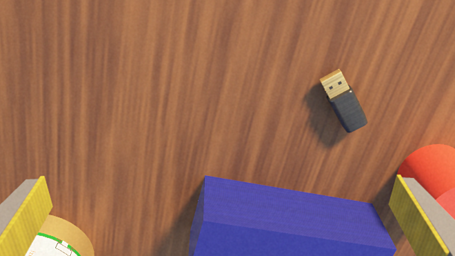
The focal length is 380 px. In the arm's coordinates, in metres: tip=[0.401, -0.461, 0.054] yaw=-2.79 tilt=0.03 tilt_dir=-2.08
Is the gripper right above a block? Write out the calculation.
Block: pixel (283, 229)
Where the gripper would land: (220, 73)
Offset right in the image ≈ 0.035 m
Offset up in the image ≈ -0.080 m
Image right, in the arm's axes = (cos(yaw), sin(yaw)) = (cos(-2.79), sin(-2.79)) = (-0.939, -0.344)
Image up, in the arm's axes = (-sin(yaw), cos(yaw)) = (0.344, -0.939)
Move = offset right × image right + offset up × image up = 0.035 × (-0.939, -0.344) + (-0.080) × (0.344, -0.939) = (-0.060, 0.063) m
Target = tip + move = (0.401, -0.461) + (-0.060, 0.063) = (0.341, -0.398) m
Distance to move = √((-0.060)² + 0.063²) = 0.087 m
Lined up (within 0.02 m)? 0.087 ≥ 0.02, so no
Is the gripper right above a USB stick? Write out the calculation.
USB stick: pixel (343, 101)
Where the gripper would land: (220, 73)
Offset right in the image ≈ 0.068 m
Offset up in the image ≈ -0.013 m
Image right, in the arm's axes = (cos(yaw), sin(yaw)) = (cos(-2.79), sin(-2.79)) = (-0.939, -0.344)
Image up, in the arm's axes = (-sin(yaw), cos(yaw)) = (0.344, -0.939)
Move = offset right × image right + offset up × image up = 0.068 × (-0.939, -0.344) + (-0.013) × (0.344, -0.939) = (-0.068, -0.011) m
Target = tip + move = (0.401, -0.461) + (-0.068, -0.011) = (0.333, -0.472) m
Distance to move = √((-0.068)² + (-0.011)²) = 0.069 m
Lined up (within 0.02 m)? 0.069 ≥ 0.02, so no
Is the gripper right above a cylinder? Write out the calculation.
Cylinder: pixel (454, 185)
Where the gripper would land: (220, 73)
Offset right in the image ≈ 0.126 m
Offset up in the image ≈ -0.051 m
Image right, in the arm's axes = (cos(yaw), sin(yaw)) = (cos(-2.79), sin(-2.79)) = (-0.939, -0.344)
Image up, in the arm's axes = (-sin(yaw), cos(yaw)) = (0.344, -0.939)
Move = offset right × image right + offset up × image up = 0.126 × (-0.939, -0.344) + (-0.051) × (0.344, -0.939) = (-0.136, 0.005) m
Target = tip + move = (0.401, -0.461) + (-0.136, 0.005) = (0.265, -0.456) m
Distance to move = √((-0.136)² + 0.005²) = 0.136 m
Lined up (within 0.02 m)? 0.136 ≥ 0.02, so no
